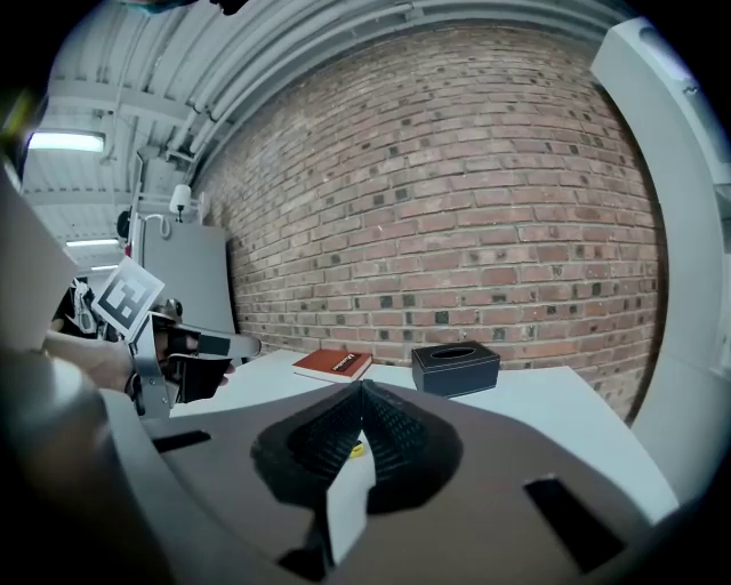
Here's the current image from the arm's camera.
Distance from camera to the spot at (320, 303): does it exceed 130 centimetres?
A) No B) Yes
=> A)
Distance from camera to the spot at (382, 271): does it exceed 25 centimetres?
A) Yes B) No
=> A)
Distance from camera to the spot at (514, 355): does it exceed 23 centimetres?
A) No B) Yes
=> B)
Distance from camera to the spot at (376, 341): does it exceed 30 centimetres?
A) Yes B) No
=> A)
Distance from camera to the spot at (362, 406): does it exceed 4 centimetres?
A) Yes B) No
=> A)
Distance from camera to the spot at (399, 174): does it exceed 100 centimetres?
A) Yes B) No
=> B)
